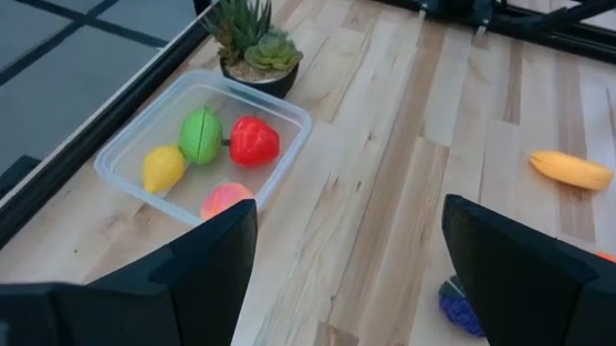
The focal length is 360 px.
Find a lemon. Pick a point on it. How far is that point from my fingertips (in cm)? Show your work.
Where the fingertips would meet: at (348, 213), depth ≈ 11.0 cm
Lemon: at (163, 165), depth ≈ 37.9 cm
Forward = object depth - fingertip depth = 37.9 - 11.0 = 26.9 cm
Right of the fingertips ≈ -17.2 cm
Down from the fingertips ≈ -0.4 cm
Distance = sqrt(forward^2 + right^2 + down^2) = sqrt(26.9^2 + (-17.2)^2 + (-0.4)^2) = 31.9 cm
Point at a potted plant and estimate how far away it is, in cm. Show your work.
Position in the image: (259, 53)
Opposite edges: (220, 64), (279, 30)
Size in the image = sqrt((279 - 220)^2 + (64 - 30)^2) = 68 px
Physical size ≈ 9.0 cm
Depth = focal length * physical size / size in the image = 360 * 9.0 / 68 = 47.6 cm
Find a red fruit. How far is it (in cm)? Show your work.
Position in the image: (253, 150)
Opposite edges: (230, 141), (279, 141)
Size in the image = 279 - 230 = 49 px
Physical size ≈ 5.3 cm
Depth = focal length * physical size / size in the image = 360 * 5.3 / 49 = 38.9 cm
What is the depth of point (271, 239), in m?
0.379
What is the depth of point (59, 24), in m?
1.979
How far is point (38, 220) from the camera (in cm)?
37.3
